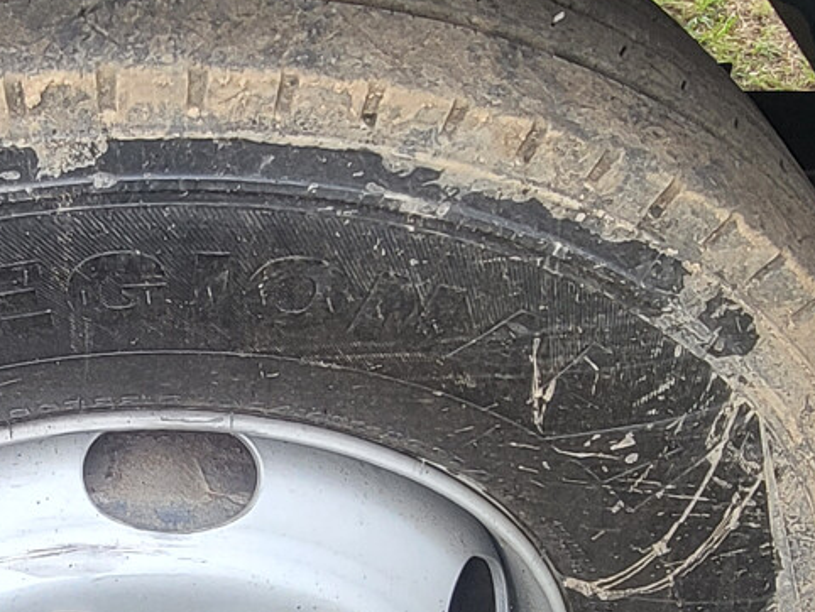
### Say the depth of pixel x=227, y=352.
Relative to the camera, pixel x=227, y=352 sits at a depth of 4.1 feet.

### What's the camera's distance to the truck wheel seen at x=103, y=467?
The truck wheel seen at x=103, y=467 lies at roughly 4.4 feet from the camera.

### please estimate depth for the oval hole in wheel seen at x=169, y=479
Along the camera's viewing axis, the oval hole in wheel seen at x=169, y=479 is 4.4 feet out.

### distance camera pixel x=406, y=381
Looking through the camera, pixel x=406, y=381 is about 4.1 feet away.

